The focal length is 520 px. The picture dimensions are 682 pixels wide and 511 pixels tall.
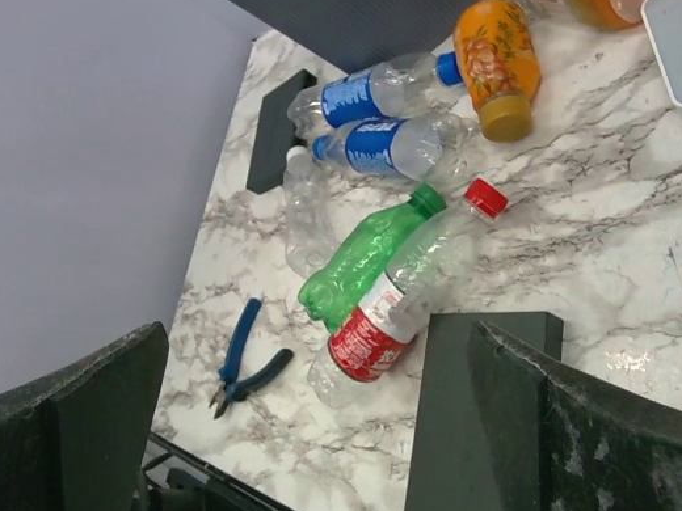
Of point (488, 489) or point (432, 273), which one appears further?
point (432, 273)

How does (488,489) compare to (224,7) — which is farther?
(224,7)

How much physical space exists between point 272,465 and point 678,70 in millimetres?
493

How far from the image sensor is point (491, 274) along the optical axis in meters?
0.415

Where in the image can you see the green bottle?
[363,258]

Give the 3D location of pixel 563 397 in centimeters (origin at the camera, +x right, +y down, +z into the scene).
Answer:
(3.9, 2.5, 8.9)

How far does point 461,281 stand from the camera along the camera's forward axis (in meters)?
0.423

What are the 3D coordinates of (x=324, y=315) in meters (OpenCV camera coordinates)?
(-0.015, 0.053, 0.459)

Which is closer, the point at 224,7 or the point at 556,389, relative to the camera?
the point at 556,389

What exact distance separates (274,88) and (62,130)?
13.14 inches

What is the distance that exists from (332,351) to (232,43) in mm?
769

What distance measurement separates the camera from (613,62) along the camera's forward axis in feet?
1.303

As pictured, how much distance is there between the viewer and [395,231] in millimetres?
454

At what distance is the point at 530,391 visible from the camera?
0.101 meters

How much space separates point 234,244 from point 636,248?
54.8 centimetres

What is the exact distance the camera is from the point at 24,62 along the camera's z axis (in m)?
0.751

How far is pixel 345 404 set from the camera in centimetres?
45.0

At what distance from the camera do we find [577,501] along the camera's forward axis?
8.2 centimetres
